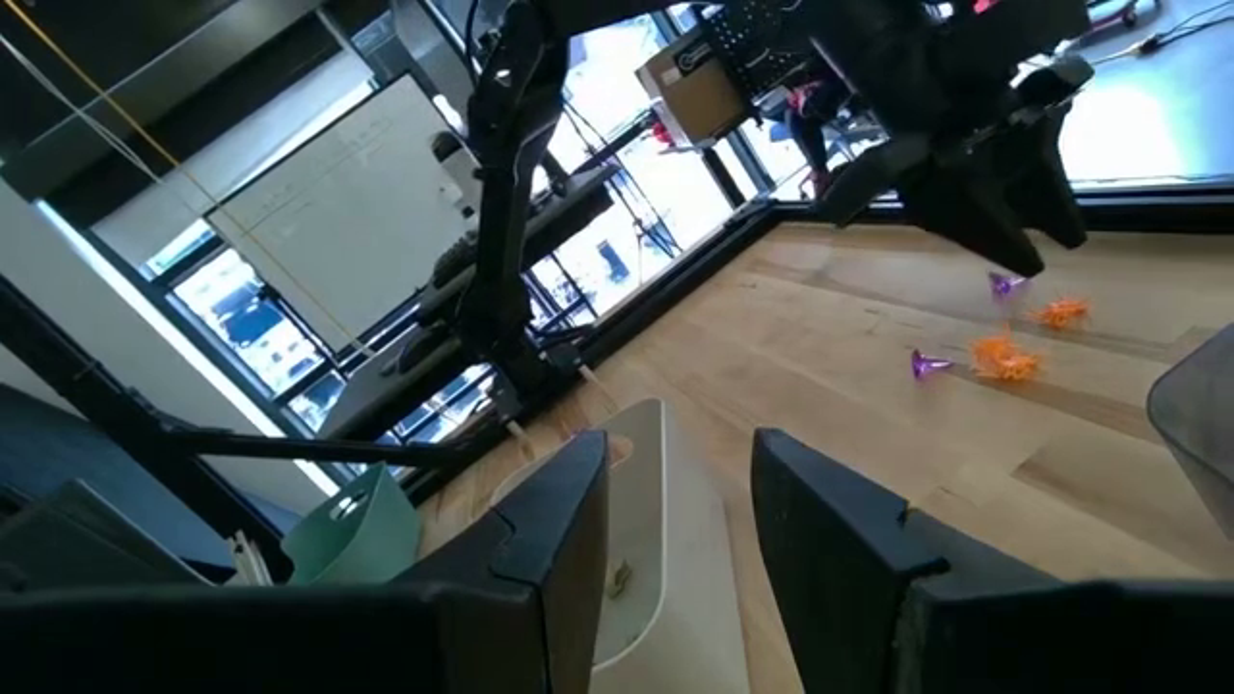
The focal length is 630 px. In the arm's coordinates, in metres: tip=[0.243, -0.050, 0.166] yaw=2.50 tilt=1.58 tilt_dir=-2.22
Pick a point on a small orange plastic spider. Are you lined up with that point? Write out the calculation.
Small orange plastic spider: at (1065, 311)
Spot straight below the gripper: below the picture
Offset right in the picture ~ 0.169 m
Offset up in the picture ~ 0.241 m
Picture right, in the arm's axes = (cos(yaw), sin(yaw)) = (cos(2.50), sin(2.50)) = (-0.801, 0.598)
Picture up, in the arm's axes = (-sin(yaw), cos(yaw)) = (-0.598, -0.801)
Move = offset right * picture right + offset up * picture up = 0.169 * (-0.801, 0.598) + 0.241 * (-0.598, -0.801) = (-0.279, -0.092) m
Goal = tip + move = (0.243, -0.050) + (-0.279, -0.092) = (-0.036, -0.142) m
Distance to move = sqrt((-0.279)**2 + (-0.092)**2) = 0.294 m
Lined up (within 0.02 m)? 0.294 >= 0.02, so no
